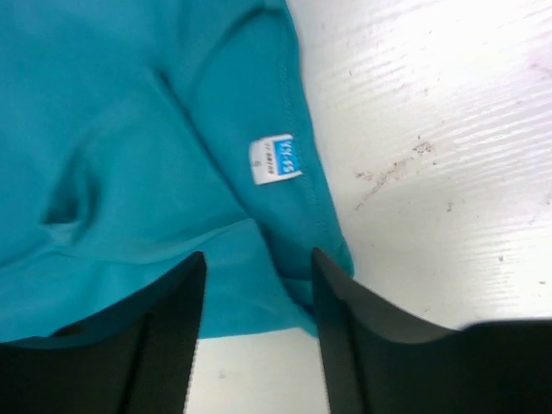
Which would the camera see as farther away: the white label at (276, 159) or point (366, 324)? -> The white label at (276, 159) is further.
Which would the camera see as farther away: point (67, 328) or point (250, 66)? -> Point (250, 66) is further.
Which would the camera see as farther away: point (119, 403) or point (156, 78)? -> Point (156, 78) is further.
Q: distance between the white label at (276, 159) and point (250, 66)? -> Close to 55 mm.
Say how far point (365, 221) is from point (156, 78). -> Around 153 mm, point to point.
